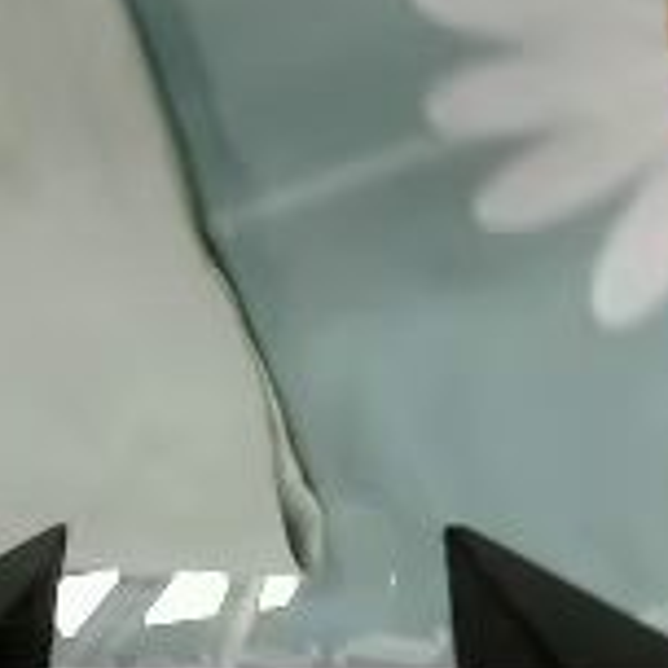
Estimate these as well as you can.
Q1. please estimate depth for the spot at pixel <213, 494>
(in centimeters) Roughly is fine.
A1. 27 cm.

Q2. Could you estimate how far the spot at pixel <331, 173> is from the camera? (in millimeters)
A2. 222 mm.

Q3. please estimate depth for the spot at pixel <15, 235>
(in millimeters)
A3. 253 mm.

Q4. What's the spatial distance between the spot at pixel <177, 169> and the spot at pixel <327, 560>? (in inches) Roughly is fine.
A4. 5 in.

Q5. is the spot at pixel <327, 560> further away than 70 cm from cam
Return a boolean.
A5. False

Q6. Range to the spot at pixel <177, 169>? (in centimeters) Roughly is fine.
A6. 23 cm.

